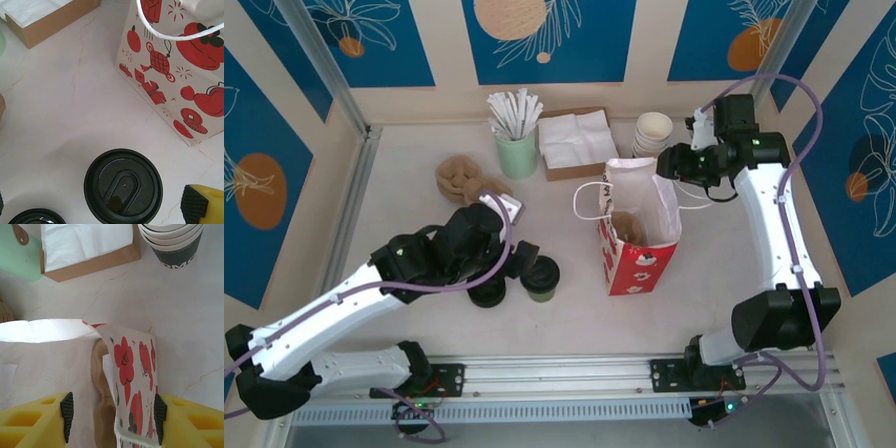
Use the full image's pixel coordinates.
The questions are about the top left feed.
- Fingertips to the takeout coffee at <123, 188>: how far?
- 5.8 in.
